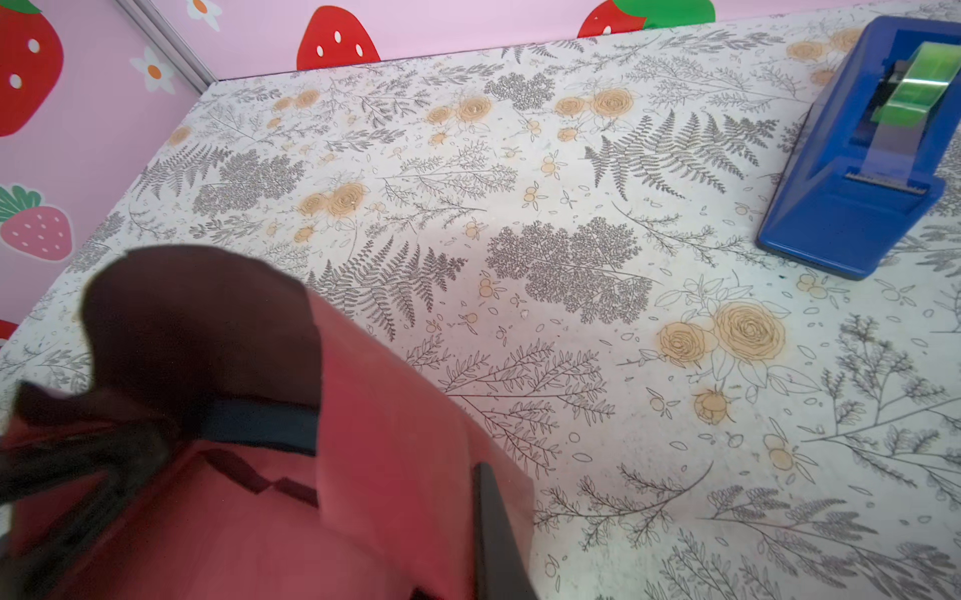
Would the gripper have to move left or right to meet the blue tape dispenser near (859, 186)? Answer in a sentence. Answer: To bring the tool in line with the blue tape dispenser near (859, 186), nudge it right.
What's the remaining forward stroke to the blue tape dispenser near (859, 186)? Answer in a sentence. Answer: Along where the gripper points, the separation between its tips and the blue tape dispenser near (859, 186) is 0.12 metres.
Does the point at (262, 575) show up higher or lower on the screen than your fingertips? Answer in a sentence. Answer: In the frame, the point at (262, 575) appears lower than the fingertips.
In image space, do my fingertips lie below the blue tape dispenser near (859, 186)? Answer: Yes.
